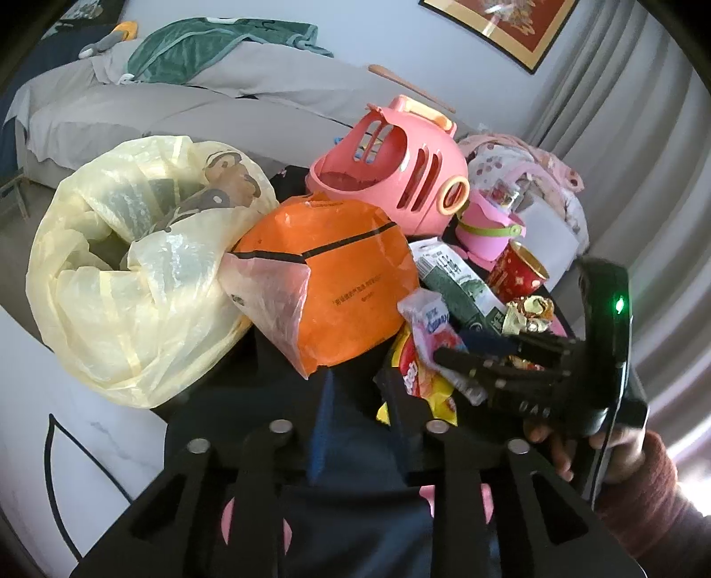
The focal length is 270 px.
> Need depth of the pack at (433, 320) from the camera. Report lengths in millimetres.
220 mm
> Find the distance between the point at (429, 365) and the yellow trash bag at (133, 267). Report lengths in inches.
8.6 in
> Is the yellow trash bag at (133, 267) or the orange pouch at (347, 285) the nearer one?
The yellow trash bag
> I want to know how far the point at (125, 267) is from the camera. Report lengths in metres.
0.124 m
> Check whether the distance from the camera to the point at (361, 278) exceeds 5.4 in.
Yes
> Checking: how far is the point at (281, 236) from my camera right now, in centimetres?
15.7 cm
